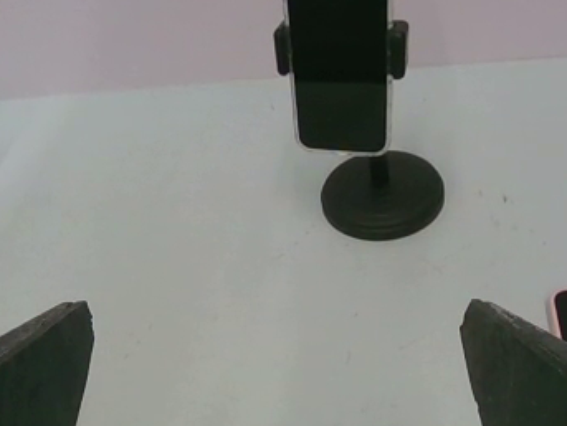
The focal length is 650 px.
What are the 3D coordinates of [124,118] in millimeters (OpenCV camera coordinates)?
(-193, -115, 790)

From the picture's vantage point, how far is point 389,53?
0.446 metres

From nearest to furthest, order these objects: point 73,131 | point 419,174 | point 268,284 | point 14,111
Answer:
point 268,284 < point 419,174 < point 73,131 < point 14,111

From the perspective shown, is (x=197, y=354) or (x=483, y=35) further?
(x=483, y=35)

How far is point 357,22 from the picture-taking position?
0.439 m

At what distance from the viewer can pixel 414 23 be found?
2.357 feet

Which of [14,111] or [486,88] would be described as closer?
[486,88]

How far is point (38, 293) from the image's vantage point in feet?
1.929

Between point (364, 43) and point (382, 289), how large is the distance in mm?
192

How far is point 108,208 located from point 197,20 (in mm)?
253

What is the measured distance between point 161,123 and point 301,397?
0.419 m

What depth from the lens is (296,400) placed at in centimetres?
45.5

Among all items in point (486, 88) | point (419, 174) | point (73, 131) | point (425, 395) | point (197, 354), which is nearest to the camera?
point (425, 395)

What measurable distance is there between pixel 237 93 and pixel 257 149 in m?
0.124

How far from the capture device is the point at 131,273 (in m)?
0.585

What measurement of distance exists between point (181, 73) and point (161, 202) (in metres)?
0.227

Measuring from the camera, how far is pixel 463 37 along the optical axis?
2.359 ft

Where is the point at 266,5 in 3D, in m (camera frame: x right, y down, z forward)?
(-0.018, -0.232, 0.734)

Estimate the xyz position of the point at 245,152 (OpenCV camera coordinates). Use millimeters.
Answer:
(-40, -63, 690)

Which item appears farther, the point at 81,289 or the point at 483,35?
the point at 483,35

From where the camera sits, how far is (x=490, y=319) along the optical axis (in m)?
0.134

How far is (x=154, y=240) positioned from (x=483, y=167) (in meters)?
0.315

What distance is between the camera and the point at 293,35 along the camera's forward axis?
1.503 ft
